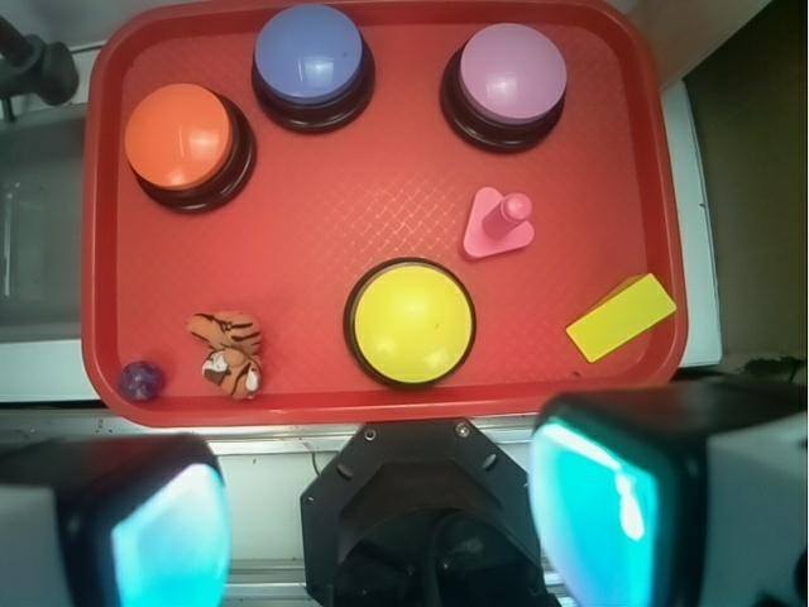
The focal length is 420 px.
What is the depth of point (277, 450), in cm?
27.8
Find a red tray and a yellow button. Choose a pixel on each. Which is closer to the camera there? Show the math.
Red tray: pixel (379, 190), depth ≈ 28.6 cm
Yellow button: pixel (411, 320), depth ≈ 24.7 cm
Compare the depths: 24.7 < 28.6
Answer: yellow button
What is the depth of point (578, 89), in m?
0.297
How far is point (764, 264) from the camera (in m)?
0.264
